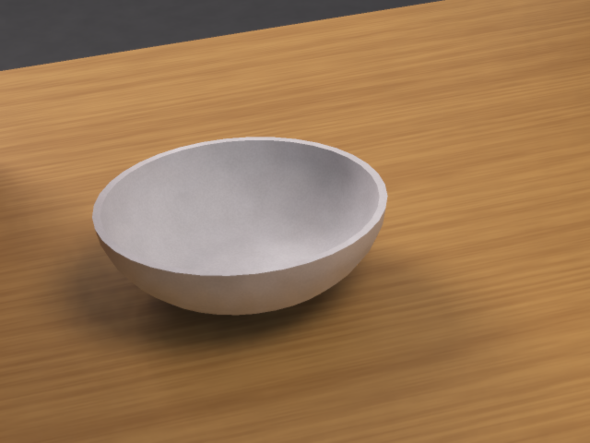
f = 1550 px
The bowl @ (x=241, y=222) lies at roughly 625 millimeters from the camera.
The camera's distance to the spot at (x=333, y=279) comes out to 554 millimeters.
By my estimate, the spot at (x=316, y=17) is 3349 millimeters from the camera.
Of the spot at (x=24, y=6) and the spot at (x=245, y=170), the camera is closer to the spot at (x=245, y=170).
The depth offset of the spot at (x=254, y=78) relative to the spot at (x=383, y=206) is 197 millimeters.
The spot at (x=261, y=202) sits 628 millimeters from the camera.
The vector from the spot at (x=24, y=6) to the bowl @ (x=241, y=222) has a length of 2987 millimeters.
